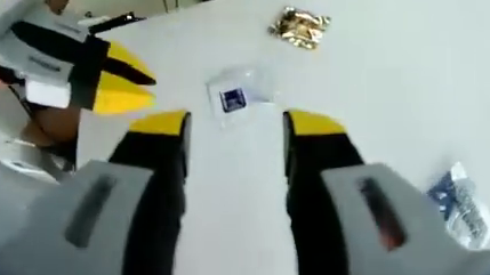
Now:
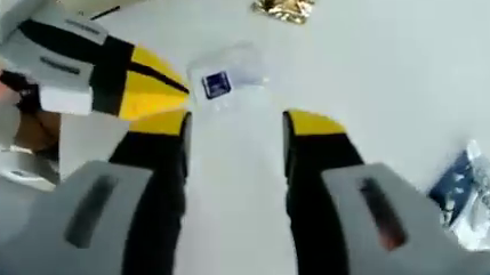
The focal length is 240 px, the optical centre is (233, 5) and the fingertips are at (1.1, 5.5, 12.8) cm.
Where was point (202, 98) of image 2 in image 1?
[219, 111]
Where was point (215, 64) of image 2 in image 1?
[231, 81]
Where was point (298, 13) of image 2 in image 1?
[309, 39]
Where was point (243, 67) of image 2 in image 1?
[257, 85]
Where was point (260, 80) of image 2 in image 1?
[272, 97]
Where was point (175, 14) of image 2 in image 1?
[193, 31]
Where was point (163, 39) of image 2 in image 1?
[181, 54]
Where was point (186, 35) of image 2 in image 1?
[204, 52]
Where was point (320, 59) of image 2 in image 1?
[327, 82]
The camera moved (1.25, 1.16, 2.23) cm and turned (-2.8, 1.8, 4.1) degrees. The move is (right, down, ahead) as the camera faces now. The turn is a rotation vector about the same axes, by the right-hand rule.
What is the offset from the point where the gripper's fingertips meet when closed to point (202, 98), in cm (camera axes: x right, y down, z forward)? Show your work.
Same point in image 1: (219, 111)
Lens distortion: small
Corrected for the turn = (219, 111) rotated by (2.8, -1.8, -4.1) degrees = (219, 98)
Disparity in x = 219 - 202 = 17 px
Pixels from centre = 219 - 233 = -14 px
Depth = (focal length * move right - pixels from centre * move ahead) / disparity = (240 * 1.25 - (-14) * 2.23) / 17 = (300 - (-31.22)) / 17 = 331.22 / 17 = 19.5 cm
Right of the camera ≈ -2.7 cm
Down from the camera ≈ 8.1 cm
From the fingertips = (right, down, depth) - fingertips = (-2.7, 8.1, 19.5) - (1.1, 5.5, 12.8) = (-3.8, 2.6, 6.7) cm
If I closed now, would that point be between the fingertips? no
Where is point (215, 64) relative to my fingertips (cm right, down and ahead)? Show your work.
Same point in image 1: (231, 81)
Lens distortion: too large to triangulate
Estimated depth ≈ 21.4 cm
Right of the camera ≈ -1.7 cm
Down from the camera ≈ 5.4 cm
From the fingertips = (right, down, depth) - fingertips = (-1.7, 5.4, 21.4) - (1.1, 5.5, 12.8) = (-2.8, -0.1, 8.6) cm
If I closed now, would that point be between the fingertips? no
